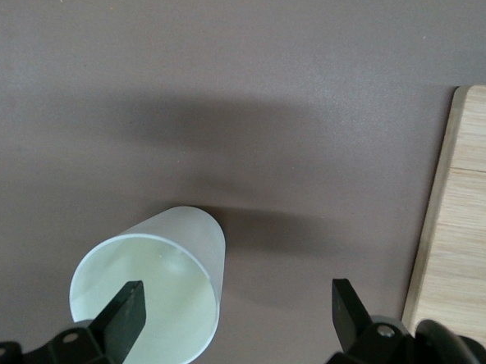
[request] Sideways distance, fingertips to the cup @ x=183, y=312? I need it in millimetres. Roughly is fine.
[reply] 35 to the left
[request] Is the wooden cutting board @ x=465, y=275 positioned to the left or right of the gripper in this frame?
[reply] right
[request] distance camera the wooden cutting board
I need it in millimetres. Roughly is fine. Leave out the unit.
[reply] 210
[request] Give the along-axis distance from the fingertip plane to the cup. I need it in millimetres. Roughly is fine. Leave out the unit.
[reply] 25
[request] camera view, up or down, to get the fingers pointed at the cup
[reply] down
